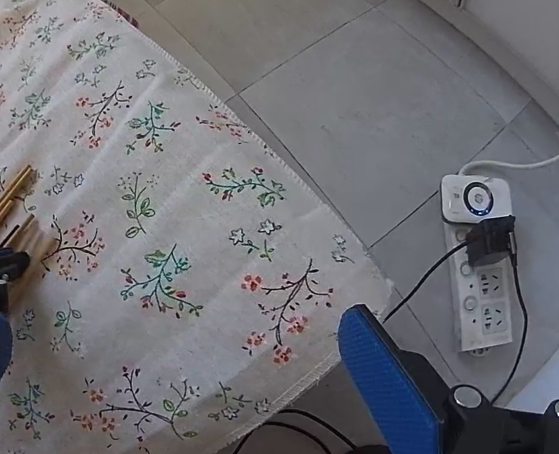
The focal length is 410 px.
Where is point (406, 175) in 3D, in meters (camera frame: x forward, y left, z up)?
(0.527, -0.173, 0.065)

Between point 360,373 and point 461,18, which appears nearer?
point 360,373

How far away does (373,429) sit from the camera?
44.2cm

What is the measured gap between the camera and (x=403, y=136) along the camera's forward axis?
0.543 metres

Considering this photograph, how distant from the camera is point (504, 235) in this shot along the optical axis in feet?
1.261

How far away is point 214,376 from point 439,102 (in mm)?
508

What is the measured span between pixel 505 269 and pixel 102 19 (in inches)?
20.61

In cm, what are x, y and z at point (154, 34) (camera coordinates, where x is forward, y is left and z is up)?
(65.6, 21.3, 35.0)

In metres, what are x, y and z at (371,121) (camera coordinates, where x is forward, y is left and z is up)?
(0.555, -0.135, 0.144)

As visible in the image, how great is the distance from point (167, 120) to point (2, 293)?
0.530 ft

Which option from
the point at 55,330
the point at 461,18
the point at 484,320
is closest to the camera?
the point at 55,330

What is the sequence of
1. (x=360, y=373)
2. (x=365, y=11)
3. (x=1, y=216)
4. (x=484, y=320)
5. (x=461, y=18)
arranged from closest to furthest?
1. (x=360, y=373)
2. (x=1, y=216)
3. (x=484, y=320)
4. (x=461, y=18)
5. (x=365, y=11)

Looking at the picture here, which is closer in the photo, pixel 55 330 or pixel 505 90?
pixel 55 330

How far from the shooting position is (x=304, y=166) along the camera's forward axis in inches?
21.49

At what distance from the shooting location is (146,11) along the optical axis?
0.679 m

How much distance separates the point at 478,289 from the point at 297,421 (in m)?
0.262

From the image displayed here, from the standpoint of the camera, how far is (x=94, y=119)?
11.19 inches

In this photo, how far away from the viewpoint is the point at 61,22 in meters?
0.331

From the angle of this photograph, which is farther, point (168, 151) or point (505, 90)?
point (505, 90)

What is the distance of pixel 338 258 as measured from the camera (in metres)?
0.240

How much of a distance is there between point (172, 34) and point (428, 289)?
1.911ft

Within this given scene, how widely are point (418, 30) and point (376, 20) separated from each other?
2.88 inches

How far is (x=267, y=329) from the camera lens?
223 millimetres
